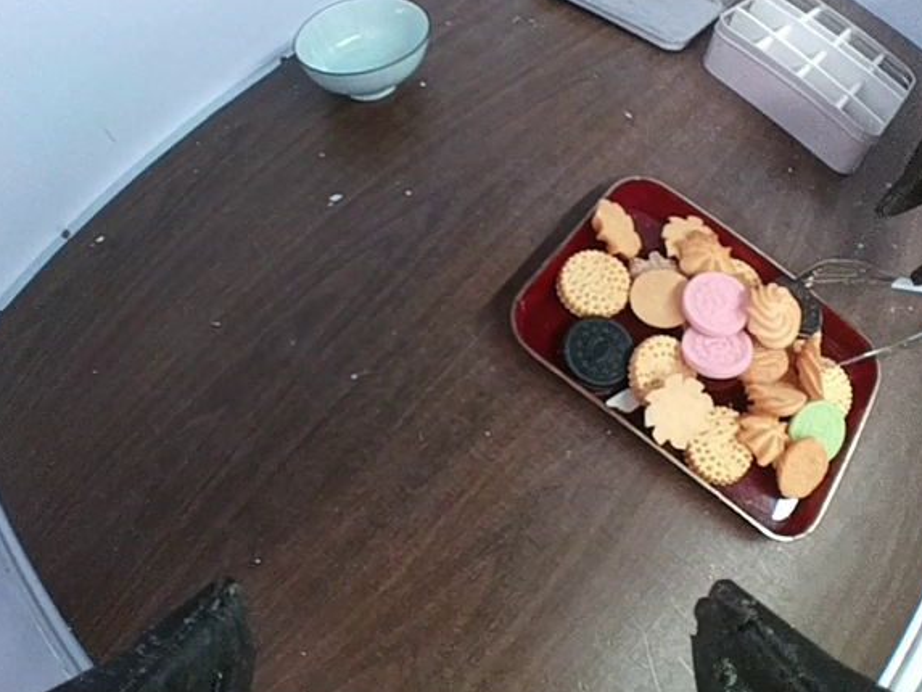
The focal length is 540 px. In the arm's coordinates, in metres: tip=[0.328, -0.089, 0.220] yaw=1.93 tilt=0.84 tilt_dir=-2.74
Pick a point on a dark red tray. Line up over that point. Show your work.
Dark red tray: at (541, 321)
Spot straight below the gripper: (488, 582)
Gap right in the picture ~ 0.035 m
Gap up in the picture ~ 0.161 m
Picture right, in the arm's axes = (cos(yaw), sin(yaw)) = (cos(1.93), sin(1.93)) = (-0.352, 0.936)
Picture up, in the arm's axes = (-sin(yaw), cos(yaw)) = (-0.936, -0.352)
Move = gap right * picture right + gap up * picture up = 0.035 * (-0.352, 0.936) + 0.161 * (-0.936, -0.352) = (-0.163, -0.024) m
Target = tip + move = (0.328, -0.089) + (-0.163, -0.024) = (0.165, -0.113) m
Distance to move = sqrt((-0.163)**2 + (-0.024)**2) = 0.165 m
Already lined up (within 0.02 m)? 0.165 >= 0.02, so no
